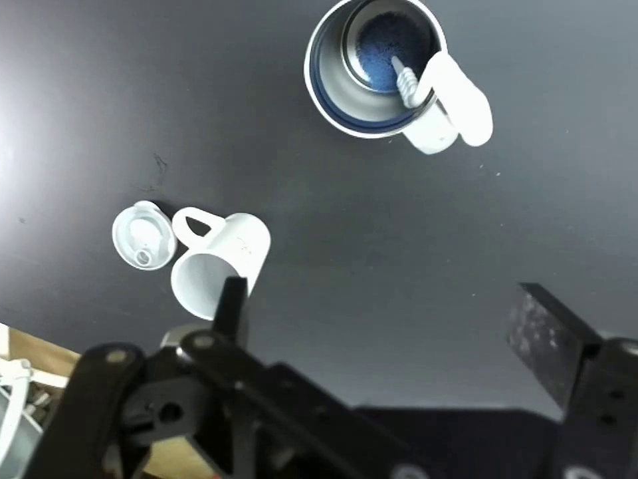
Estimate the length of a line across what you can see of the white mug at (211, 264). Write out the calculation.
Actual size ≈ 9.1 cm
Endpoints: (177, 260), (260, 270)
Size in the image = √((260 - 177)² + (270 - 260)²) = 84 px
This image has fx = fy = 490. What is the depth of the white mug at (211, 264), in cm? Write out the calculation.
Depth = focal length × actual size / size in the image = 490 × 9.1 / 84 = 53.1 cm
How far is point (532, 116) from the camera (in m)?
0.49
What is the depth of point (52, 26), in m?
0.56
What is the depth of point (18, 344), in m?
1.72
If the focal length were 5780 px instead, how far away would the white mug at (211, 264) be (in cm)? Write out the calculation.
Depth = focal length × actual size / size in the image = 5780 × 9.1 / 84 = 626.2 cm
